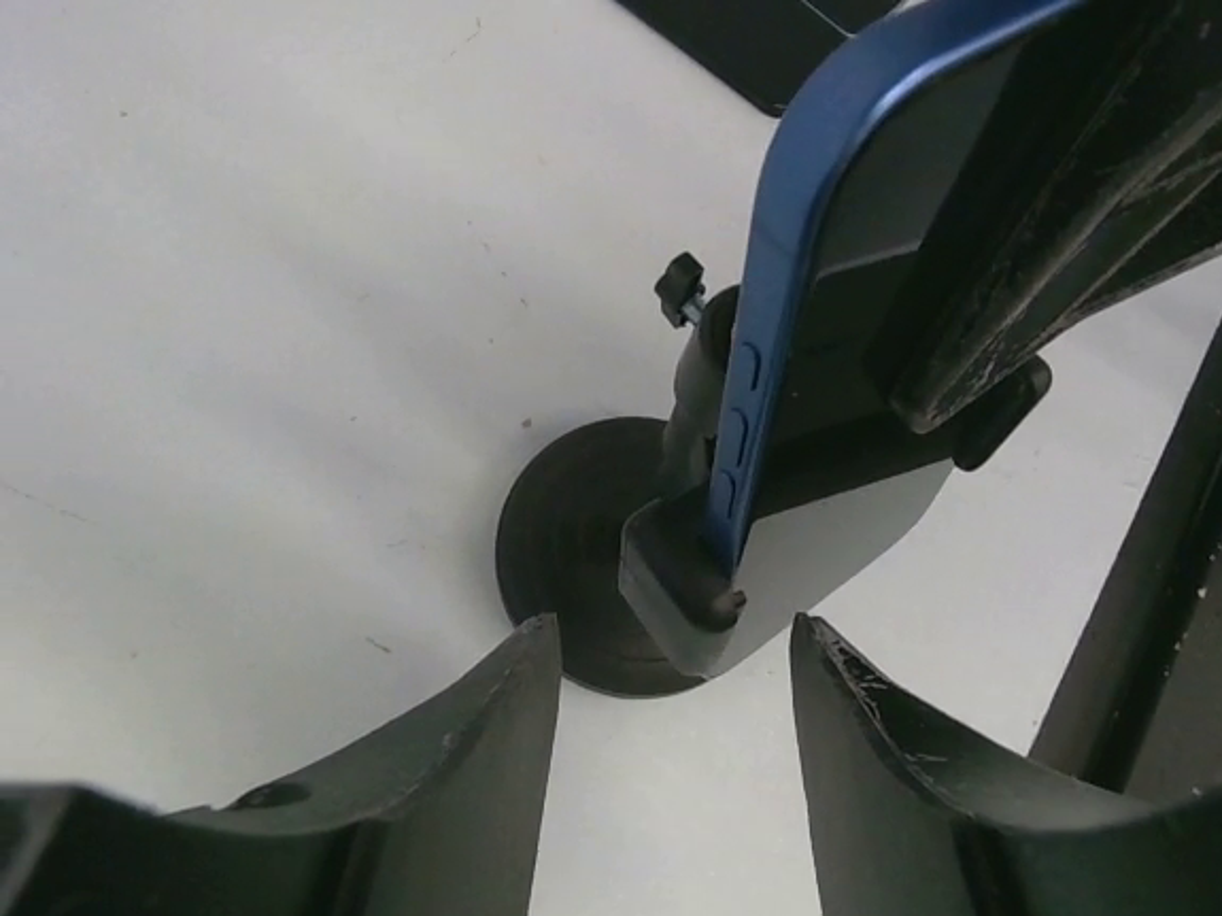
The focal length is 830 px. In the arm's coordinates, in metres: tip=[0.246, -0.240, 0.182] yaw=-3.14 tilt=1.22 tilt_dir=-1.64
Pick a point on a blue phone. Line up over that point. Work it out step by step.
Blue phone: pixel (872, 79)
Going straight down, the gripper lands at: (677, 615)
Error right in the image ≈ 0.003 m
Error up in the image ≈ 0.032 m
Image right, in the arm's axes = (cos(yaw), sin(yaw)) = (cos(-3.14), sin(-3.14)) = (-1.000, -0.002)
Image up, in the arm's axes = (-sin(yaw), cos(yaw)) = (0.002, -1.000)
Move = error right · image right + error up · image up = 0.003 · (-1.000, -0.002) + 0.032 · (0.002, -1.000) = (-0.003, -0.032) m
New position = tip + move = (0.246, -0.240) + (-0.003, -0.032) = (0.243, -0.272) m
Length of the move = √((-0.003)² + (-0.032)²) = 0.032 m
Lined up before the move (within 0.02 m)? 0.032 ≥ 0.02, so no
